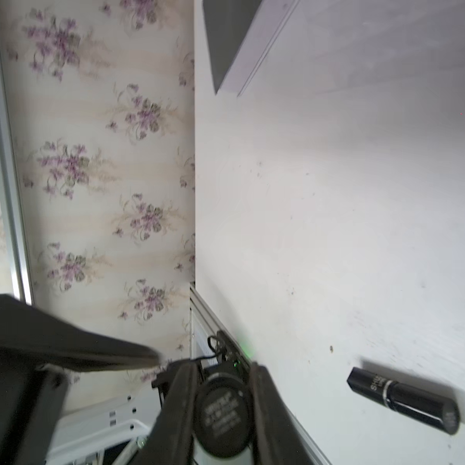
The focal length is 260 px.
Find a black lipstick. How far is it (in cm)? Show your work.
Location: (419, 404)
Edge pixels: (399, 412), (410, 386)
Size in the image = √((410 − 399)² + (412 − 386)²) = 28 px
Actual size ≈ 2.0 cm
Distance from the camera = focal length × actual size / size in the image = 260 × 2.0 / 28 = 18.6 cm
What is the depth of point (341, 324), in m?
0.263
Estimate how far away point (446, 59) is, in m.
0.170
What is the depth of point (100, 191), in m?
0.618
